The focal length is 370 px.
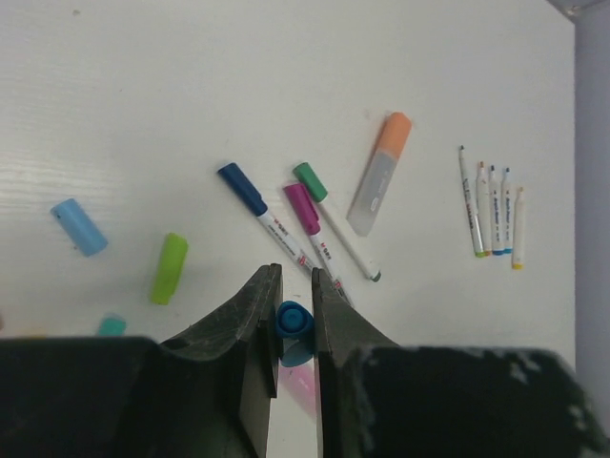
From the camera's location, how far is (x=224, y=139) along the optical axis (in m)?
0.248

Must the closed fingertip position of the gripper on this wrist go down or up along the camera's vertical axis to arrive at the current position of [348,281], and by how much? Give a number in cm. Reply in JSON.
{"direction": "down", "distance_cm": 2.6}

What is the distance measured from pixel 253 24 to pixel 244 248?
15.7cm

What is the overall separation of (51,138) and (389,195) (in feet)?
0.853

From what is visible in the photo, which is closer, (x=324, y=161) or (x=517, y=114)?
(x=324, y=161)

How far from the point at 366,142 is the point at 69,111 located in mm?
223

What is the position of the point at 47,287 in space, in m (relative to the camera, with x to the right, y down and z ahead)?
(-0.135, 0.028, 0.189)

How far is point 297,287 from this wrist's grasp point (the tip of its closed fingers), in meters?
0.138

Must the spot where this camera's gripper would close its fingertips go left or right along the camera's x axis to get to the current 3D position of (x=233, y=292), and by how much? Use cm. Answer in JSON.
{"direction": "left", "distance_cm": 4.7}

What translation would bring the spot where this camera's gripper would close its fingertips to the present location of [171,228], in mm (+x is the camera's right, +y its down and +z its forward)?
(-80, -19, 78)

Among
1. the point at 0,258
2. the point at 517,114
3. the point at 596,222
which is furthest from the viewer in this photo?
the point at 596,222

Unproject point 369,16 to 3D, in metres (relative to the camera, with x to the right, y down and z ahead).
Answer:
(0.054, -0.193, 0.330)

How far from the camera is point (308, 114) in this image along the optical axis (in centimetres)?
29.0

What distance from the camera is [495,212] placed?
1.500ft

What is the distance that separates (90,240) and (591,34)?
0.867 m

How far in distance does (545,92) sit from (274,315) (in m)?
0.628

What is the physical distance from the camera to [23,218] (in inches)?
7.22

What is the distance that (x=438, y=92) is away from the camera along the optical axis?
39.5 centimetres

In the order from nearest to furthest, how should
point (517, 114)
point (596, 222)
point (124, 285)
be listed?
point (124, 285) → point (517, 114) → point (596, 222)

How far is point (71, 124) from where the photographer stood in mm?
195

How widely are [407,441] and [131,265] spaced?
8.45 inches

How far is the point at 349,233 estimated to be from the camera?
303 mm

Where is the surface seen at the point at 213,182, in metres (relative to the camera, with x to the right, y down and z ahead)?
(-0.063, -0.032, 0.243)

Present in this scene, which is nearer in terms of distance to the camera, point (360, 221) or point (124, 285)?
point (124, 285)

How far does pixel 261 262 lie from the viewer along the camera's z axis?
0.266 metres

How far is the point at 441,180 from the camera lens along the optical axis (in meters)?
0.398

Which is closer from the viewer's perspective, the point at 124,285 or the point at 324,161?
the point at 124,285
